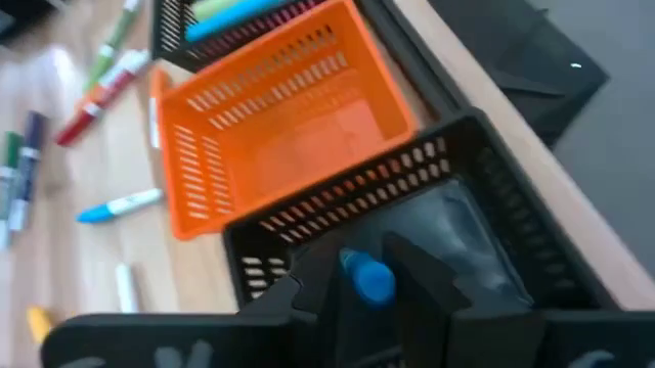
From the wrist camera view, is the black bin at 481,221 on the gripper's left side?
no

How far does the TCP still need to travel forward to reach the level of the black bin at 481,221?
0.080 m

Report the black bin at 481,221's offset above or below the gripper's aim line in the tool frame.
0.033 m down

